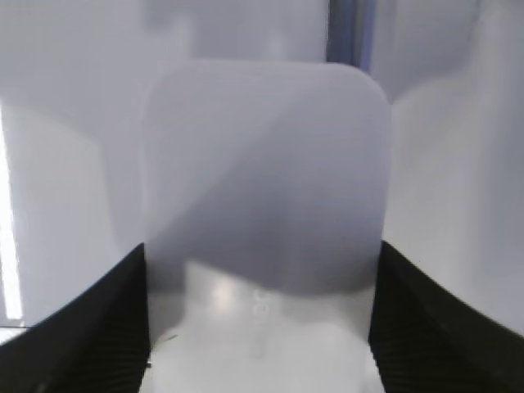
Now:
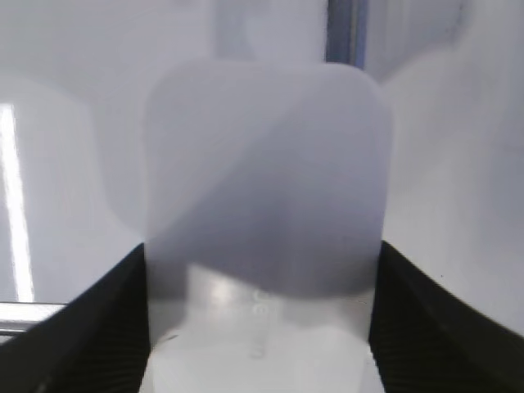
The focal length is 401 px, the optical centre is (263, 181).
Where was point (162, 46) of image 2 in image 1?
[141, 44]
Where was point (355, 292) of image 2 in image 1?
moved
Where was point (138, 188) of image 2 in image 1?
[115, 203]
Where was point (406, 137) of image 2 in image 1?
[412, 149]
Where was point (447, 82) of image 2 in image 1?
[458, 88]
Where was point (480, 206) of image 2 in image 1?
[490, 224]
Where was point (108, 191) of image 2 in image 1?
[81, 207]
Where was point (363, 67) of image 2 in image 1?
[366, 71]
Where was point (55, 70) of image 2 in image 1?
[19, 70]
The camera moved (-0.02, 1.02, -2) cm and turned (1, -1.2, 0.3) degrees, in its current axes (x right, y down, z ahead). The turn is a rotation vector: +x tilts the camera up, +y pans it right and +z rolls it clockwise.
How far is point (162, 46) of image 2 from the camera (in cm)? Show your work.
In image 1: (141, 44)
Lens distortion: small
Without the rotation = (141, 44) rotated by (-1, 1.2, -0.3) degrees = (150, 53)
Shift in x = 150 − 162 = -12 px
Pixels from centre = 150 − 263 = -113 px
Depth = (focal length × move right − pixels from centre × move ahead) ÷ shift = (401 × (-0.02) − (-113) × (-2)) ÷ (-12) = (-8.02 − 226) ÷ (-12) = -234.02 ÷ (-12) = 19.5 cm
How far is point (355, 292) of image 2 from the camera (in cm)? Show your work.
In image 1: it moved, so can't triangulate
Estimated depth ≈ 10.8 cm
